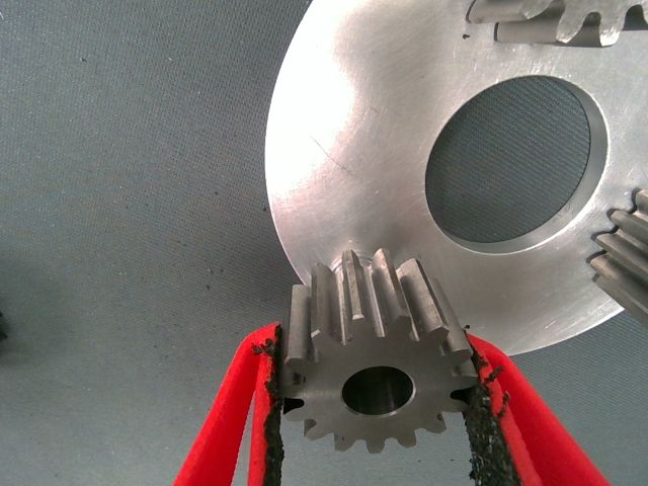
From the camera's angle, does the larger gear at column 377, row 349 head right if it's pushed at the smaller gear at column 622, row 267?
yes
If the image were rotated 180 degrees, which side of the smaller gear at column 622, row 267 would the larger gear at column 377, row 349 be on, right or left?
right
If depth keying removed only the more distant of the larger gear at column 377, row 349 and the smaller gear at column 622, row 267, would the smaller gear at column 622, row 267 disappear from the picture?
yes
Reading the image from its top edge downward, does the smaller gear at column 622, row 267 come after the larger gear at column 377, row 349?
no
